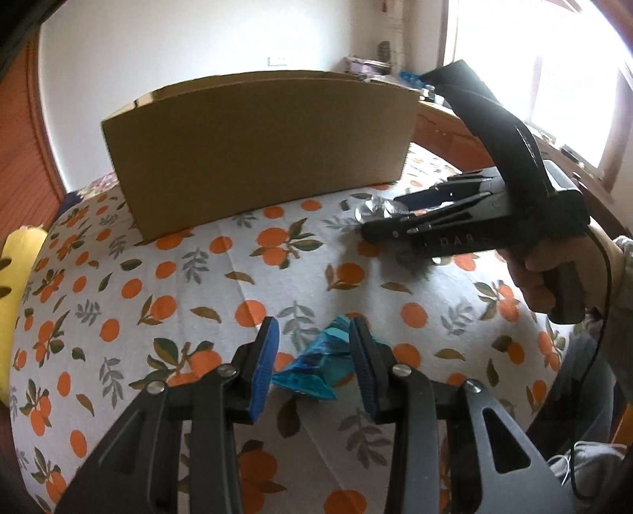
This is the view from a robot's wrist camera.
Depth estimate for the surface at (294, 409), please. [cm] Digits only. 11.3
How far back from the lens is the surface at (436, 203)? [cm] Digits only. 20.8
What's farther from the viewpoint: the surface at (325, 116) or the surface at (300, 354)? surface at (325, 116)
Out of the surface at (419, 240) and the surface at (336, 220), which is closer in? surface at (419, 240)
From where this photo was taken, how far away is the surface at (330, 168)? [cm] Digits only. 23.1
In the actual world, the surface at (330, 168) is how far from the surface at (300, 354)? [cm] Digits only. 17.8
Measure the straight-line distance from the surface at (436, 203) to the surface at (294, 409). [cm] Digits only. 21.0
